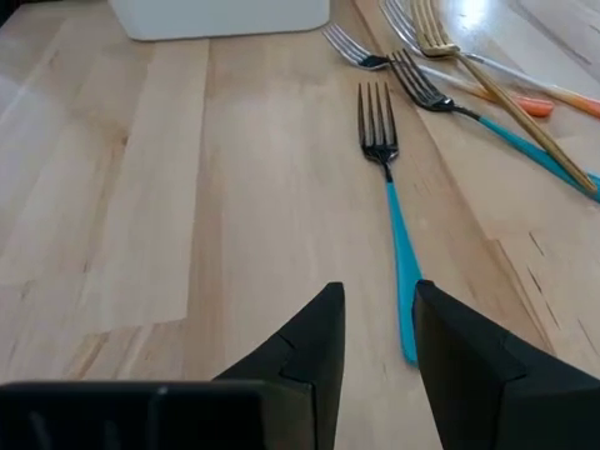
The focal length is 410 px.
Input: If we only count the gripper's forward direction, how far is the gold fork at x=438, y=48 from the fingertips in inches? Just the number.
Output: 9.7
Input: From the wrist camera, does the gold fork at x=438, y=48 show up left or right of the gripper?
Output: right
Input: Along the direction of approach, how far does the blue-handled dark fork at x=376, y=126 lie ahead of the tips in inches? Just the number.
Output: 6.4
